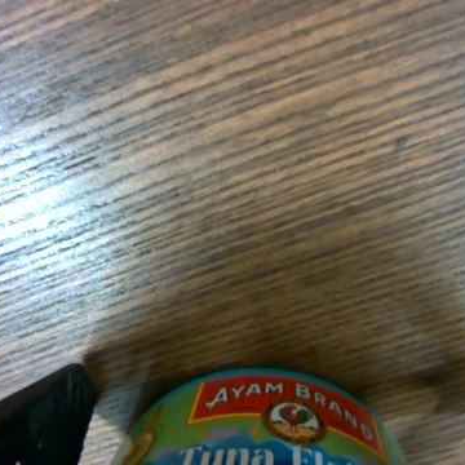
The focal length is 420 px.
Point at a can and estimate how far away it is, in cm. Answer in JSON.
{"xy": [247, 417], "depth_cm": 7.9}
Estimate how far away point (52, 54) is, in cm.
7.9
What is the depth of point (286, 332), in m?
0.093
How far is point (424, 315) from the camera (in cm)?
9.2
